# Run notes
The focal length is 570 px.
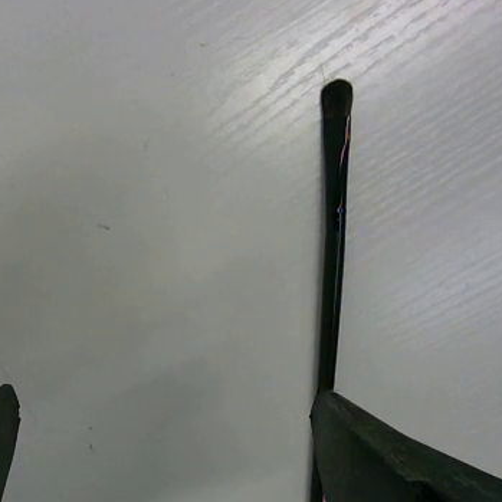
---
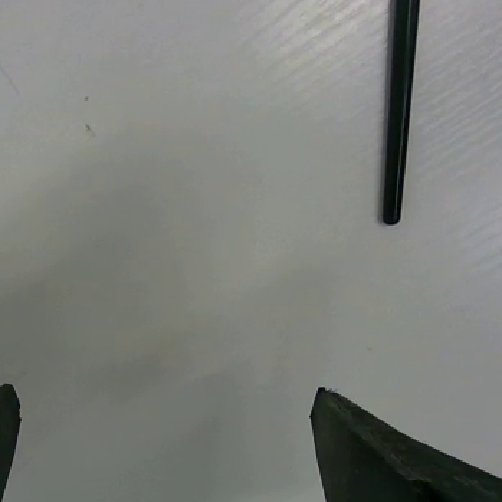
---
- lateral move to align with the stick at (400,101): right 2.8 inches
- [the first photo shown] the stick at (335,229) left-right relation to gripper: right
